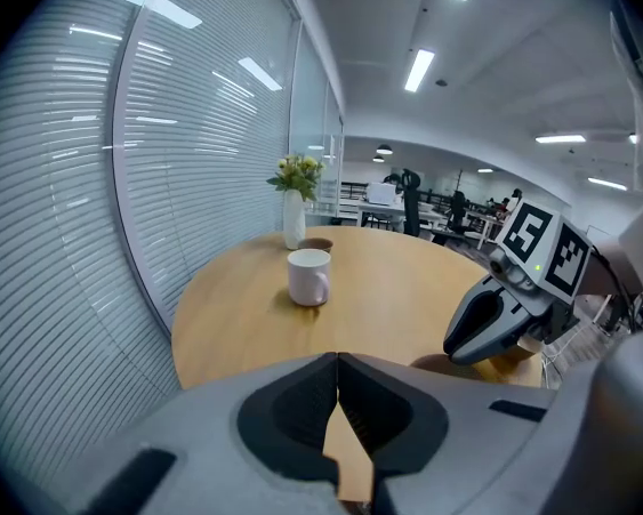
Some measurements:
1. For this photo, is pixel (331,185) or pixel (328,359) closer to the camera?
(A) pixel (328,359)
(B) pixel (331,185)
(A) pixel (328,359)
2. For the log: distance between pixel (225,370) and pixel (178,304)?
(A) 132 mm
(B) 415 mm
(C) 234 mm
(C) 234 mm
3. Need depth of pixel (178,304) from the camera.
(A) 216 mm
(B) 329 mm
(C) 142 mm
(B) 329 mm
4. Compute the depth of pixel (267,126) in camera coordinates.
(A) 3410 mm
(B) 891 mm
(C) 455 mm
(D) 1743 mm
(B) 891 mm
